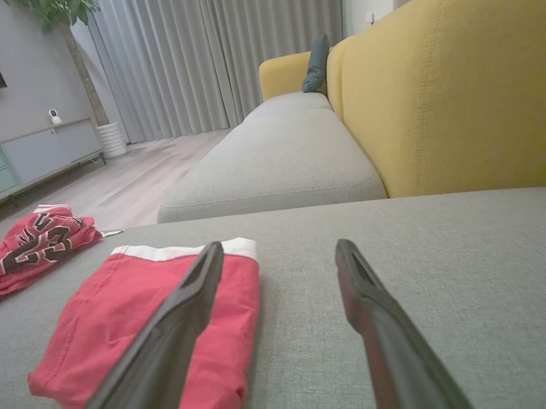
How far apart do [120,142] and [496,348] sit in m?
3.869

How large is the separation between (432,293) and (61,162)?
308.9 centimetres

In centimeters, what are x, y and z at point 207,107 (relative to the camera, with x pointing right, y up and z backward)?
(-86.9, 127.8, -382.2)

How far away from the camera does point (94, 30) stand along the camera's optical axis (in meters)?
3.506

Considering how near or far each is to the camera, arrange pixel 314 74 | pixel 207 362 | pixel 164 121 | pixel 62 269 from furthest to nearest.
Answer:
1. pixel 164 121
2. pixel 314 74
3. pixel 62 269
4. pixel 207 362

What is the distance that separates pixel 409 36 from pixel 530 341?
0.506 meters

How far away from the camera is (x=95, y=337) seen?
201 millimetres

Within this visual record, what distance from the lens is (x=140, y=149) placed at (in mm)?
3632

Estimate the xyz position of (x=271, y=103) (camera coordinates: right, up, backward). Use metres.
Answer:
(-0.015, 0.777, -2.233)

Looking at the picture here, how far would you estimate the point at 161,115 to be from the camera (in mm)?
3906

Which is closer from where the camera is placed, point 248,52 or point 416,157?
point 416,157

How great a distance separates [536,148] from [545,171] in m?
0.055

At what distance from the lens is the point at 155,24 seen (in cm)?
342.6

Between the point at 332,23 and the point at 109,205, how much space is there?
3.100 m

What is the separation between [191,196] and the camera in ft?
2.237

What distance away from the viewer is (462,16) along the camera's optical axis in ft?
1.399

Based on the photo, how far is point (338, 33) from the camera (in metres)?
3.356

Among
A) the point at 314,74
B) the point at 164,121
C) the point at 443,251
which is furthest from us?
the point at 164,121

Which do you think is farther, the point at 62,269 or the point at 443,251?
the point at 62,269

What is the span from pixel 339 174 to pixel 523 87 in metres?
0.342

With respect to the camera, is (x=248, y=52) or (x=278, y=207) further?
(x=248, y=52)

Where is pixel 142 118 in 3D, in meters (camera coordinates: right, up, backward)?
(-1.793, 1.179, -3.945)

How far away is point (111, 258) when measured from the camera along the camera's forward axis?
274 mm
